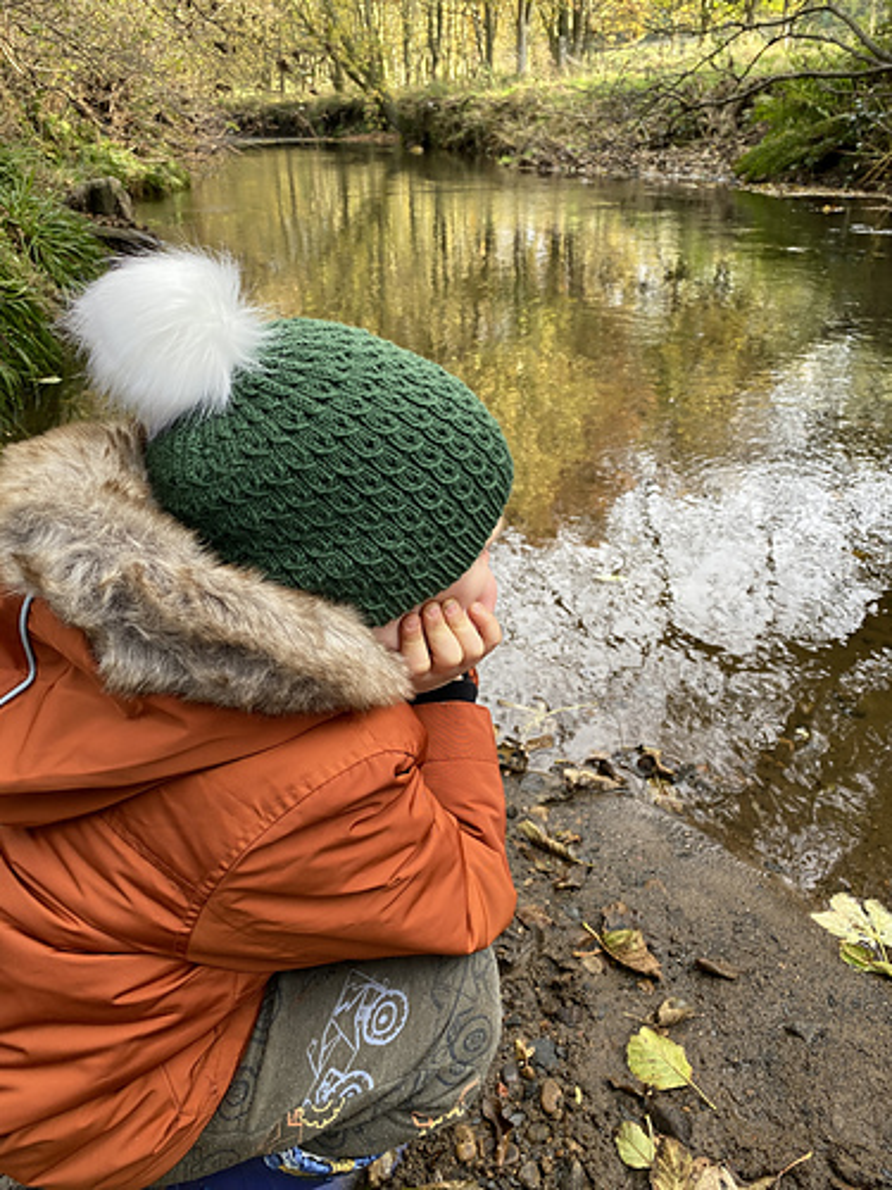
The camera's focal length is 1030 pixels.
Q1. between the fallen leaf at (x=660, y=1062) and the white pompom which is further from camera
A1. fallen leaf

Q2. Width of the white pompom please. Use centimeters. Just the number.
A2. 10.4

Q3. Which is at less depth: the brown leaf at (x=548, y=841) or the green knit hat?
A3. green knit hat

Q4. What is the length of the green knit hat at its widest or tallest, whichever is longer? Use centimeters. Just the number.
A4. 25.8

